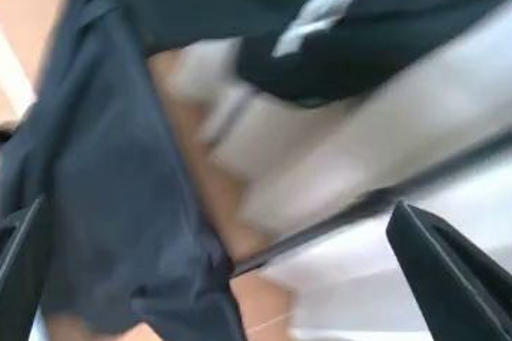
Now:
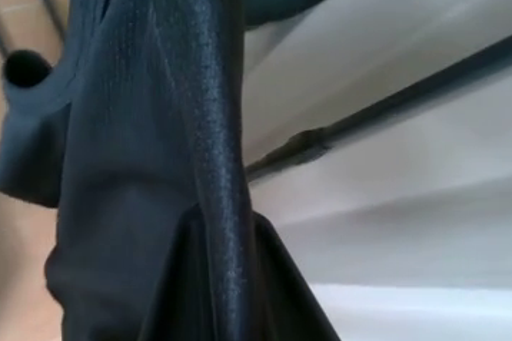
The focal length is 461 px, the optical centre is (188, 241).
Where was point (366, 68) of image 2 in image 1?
[432, 135]
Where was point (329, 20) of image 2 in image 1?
[397, 96]
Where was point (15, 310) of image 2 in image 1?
out of view
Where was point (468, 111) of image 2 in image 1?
out of view
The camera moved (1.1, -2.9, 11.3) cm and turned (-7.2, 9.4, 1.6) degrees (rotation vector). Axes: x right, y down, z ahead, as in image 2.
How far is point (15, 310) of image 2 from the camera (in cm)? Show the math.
Match in image 1: out of view, so can't triangulate
Depth ≈ 110.0 cm
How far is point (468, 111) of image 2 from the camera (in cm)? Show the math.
Match in image 1: out of view, so can't triangulate
Depth ≈ 54.2 cm
